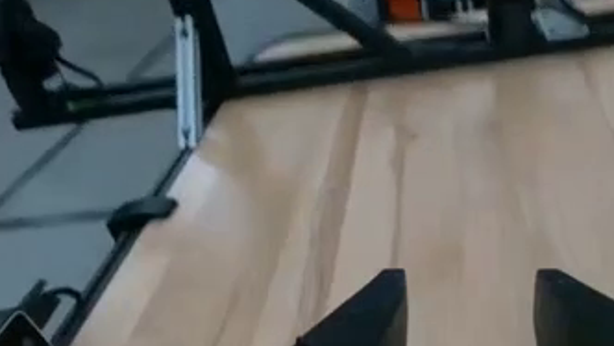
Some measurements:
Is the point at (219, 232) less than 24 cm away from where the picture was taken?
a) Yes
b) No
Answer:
b
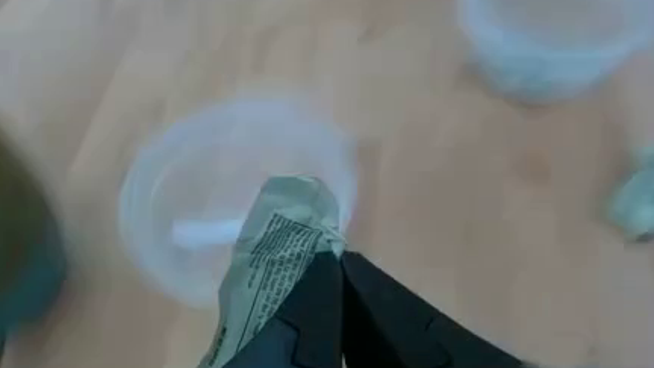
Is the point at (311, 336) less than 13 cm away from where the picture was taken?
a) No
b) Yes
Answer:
b
